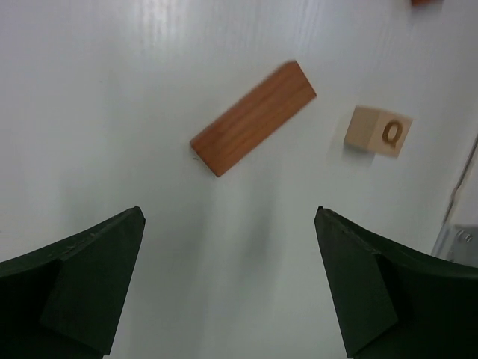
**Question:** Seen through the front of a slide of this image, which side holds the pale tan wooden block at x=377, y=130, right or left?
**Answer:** right

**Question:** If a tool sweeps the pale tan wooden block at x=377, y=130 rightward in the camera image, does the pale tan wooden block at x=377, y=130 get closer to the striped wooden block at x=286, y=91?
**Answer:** no

